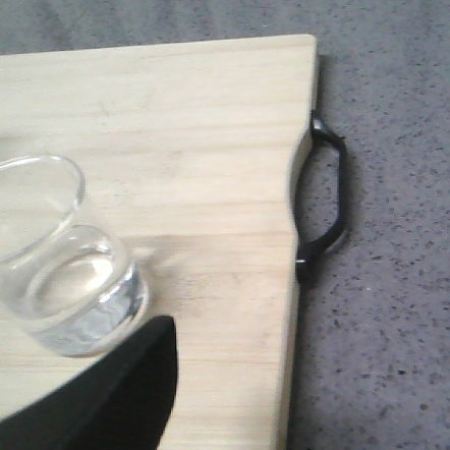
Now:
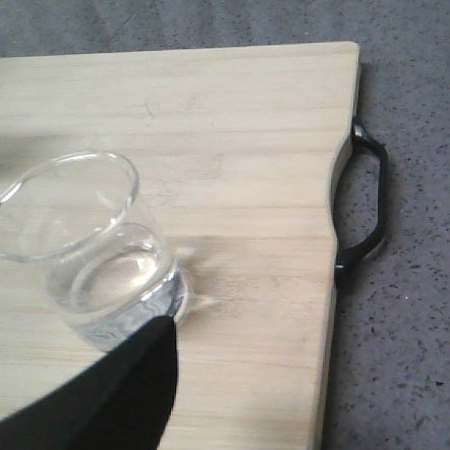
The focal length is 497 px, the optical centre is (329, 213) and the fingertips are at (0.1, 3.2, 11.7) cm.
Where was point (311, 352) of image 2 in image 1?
[273, 348]
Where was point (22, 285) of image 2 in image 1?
out of view
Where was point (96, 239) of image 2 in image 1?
[45, 244]
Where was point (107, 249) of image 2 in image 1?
[60, 252]
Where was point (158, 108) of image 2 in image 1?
[113, 106]
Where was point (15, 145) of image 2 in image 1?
out of view
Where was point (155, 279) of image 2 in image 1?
[111, 281]
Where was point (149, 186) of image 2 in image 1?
[105, 187]
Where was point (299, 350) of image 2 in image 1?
[262, 346]
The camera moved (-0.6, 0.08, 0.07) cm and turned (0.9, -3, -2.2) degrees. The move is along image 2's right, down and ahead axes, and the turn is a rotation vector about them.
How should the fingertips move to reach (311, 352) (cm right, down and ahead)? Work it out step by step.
In image 1: (273, 348)
Lens distortion: small
With the camera's turn undone = (273, 348) rotated by (-0.9, 3, 2.2) degrees = (294, 354)
Shift in x = 294 - 311 = -17 px
Pixels from centre = 294 - 329 = -35 px
Depth = (focal length * move right - pixels from centre * move ahead) / shift = (497 * (-0.6) - (-35) * 0.07) / (-17) = (-298.2 - (-2.45)) / (-17) = -295.75 / (-17) = 17.4 cm
Right of the camera = (x - centre x) * depth / focal length = (311 - 329) * 17.4 / 497 = -0.6 cm
Down from the camera = (y - centre y) * depth / focal length = (352 - 213) * 17.4 / 497 = 4.9 cm
From the fingertips = (right, down, depth) - fingertips = (-0.6, 4.9, 17.4) - (0.1, 3.2, 11.7) = (-0.7, 1.7, 5.7) cm
Between the fingers? no
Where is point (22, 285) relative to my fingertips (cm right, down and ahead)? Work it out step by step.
In image 1: out of view, so can't triangulate
Depth ≈ 21.7 cm
Right of the camera ≈ -13.2 cm
Down from the camera ≈ 3.1 cm
From the fingertips = (right, down, depth) - fingertips = (-13.2, 3.1, 21.7) - (0.1, 3.2, 11.7) = (-13.3, -0.1, 10.0) cm
Between the fingers? no
